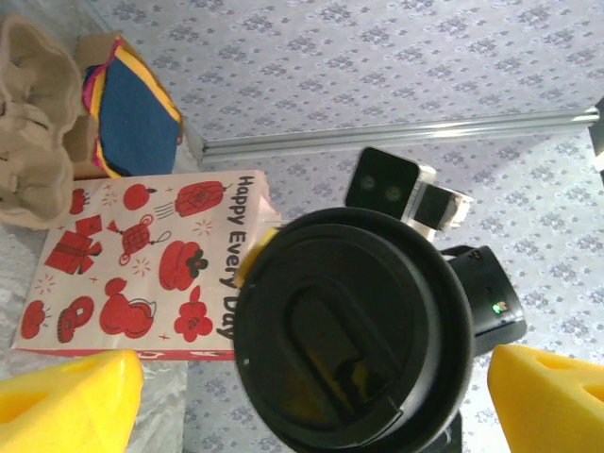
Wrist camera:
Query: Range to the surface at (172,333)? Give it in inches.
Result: 14.7
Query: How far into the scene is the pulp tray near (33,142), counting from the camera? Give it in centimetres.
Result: 38.3
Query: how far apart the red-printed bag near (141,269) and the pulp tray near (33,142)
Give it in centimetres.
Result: 17.2
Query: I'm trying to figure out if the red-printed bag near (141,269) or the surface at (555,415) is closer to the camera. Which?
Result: surface at (555,415)
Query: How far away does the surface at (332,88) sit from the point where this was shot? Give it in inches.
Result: 30.8
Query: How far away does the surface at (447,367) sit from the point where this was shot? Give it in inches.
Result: 4.4
